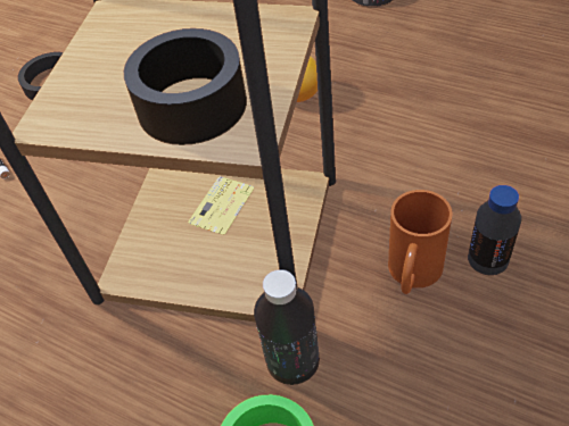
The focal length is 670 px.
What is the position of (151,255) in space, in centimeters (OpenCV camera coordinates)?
(-16.5, 5.3, 84.0)

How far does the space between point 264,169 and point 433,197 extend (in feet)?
0.88

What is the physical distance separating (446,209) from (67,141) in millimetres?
402

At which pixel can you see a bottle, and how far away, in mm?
[287, 330], 644 mm

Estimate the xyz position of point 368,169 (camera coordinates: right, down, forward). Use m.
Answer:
(0.114, -0.059, 0.919)

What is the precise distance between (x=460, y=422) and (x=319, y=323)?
18.7 cm

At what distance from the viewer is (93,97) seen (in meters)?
0.64

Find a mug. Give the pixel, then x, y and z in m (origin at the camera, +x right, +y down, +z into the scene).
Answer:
(418, 248), at (0.145, 0.038, 0.732)

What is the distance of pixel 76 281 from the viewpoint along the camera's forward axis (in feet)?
2.77

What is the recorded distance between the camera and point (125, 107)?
63.1 centimetres

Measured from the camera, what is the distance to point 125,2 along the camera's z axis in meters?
0.74

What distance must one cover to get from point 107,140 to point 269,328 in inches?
9.13

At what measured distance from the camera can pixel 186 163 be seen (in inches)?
23.02

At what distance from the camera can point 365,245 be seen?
83.9cm

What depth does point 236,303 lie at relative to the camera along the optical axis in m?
0.78

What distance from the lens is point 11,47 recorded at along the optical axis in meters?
1.18
